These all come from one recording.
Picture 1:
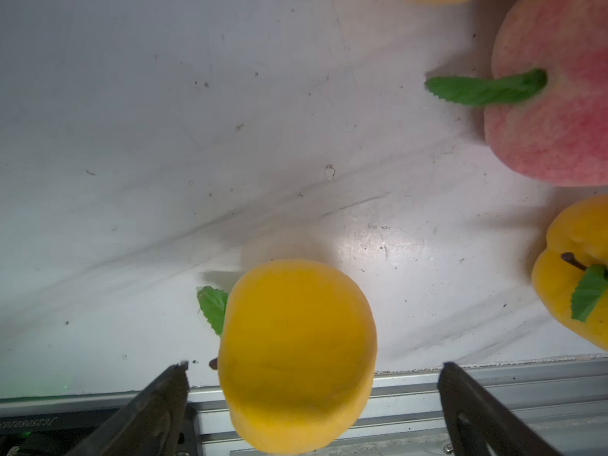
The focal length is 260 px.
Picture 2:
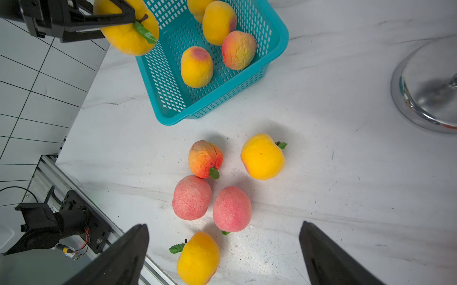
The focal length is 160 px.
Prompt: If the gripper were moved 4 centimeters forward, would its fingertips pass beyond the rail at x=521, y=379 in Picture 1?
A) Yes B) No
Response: B

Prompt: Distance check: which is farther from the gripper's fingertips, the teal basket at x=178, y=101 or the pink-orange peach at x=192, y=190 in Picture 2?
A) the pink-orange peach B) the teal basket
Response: B

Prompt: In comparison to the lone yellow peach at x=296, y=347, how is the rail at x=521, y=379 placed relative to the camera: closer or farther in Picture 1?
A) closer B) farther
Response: B

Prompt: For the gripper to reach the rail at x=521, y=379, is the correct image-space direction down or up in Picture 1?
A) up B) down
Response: B

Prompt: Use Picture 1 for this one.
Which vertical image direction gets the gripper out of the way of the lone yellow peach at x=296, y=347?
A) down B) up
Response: A

